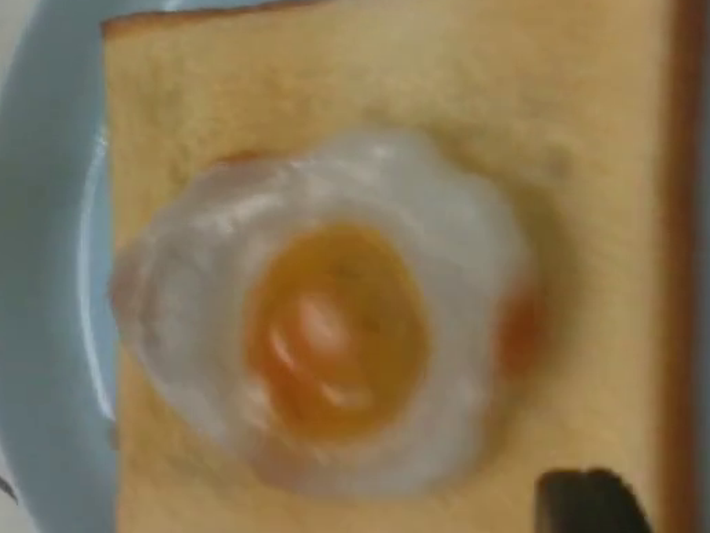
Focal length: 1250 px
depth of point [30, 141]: 26.9 centimetres.
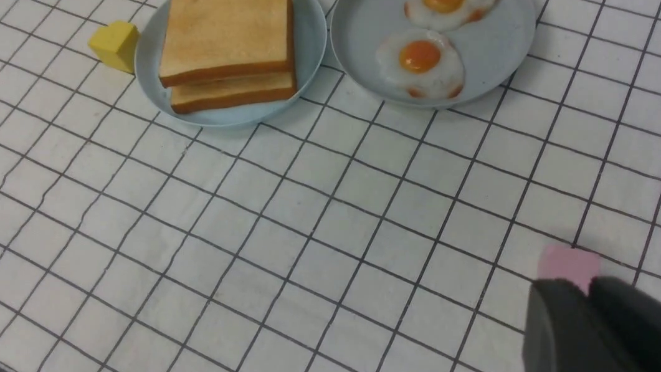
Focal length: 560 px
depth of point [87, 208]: 51.3 centimetres.
